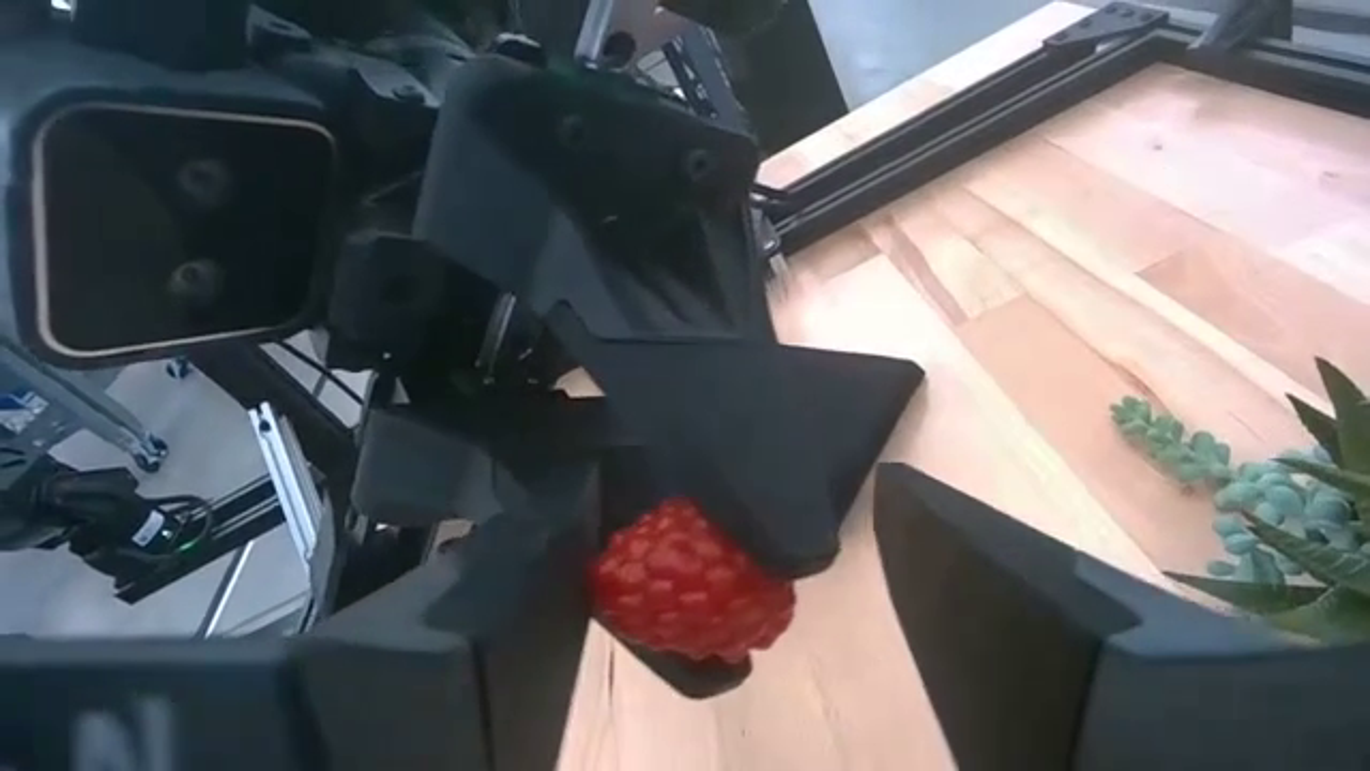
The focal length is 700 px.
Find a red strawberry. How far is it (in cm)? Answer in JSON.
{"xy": [688, 598], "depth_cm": 9.0}
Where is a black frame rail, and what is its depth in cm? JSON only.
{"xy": [1124, 39], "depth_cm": 49.0}
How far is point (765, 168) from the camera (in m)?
0.651
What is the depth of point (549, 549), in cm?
7.6
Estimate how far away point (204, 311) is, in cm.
12.4
